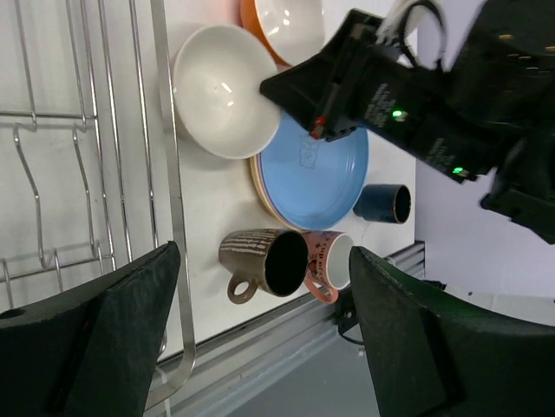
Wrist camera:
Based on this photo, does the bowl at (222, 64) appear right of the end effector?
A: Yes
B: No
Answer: B
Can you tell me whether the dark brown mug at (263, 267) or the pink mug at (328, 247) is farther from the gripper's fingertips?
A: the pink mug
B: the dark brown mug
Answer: A
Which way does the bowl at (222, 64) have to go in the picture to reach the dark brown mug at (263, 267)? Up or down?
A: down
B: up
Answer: A
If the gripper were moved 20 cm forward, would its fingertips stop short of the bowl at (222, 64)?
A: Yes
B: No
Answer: A
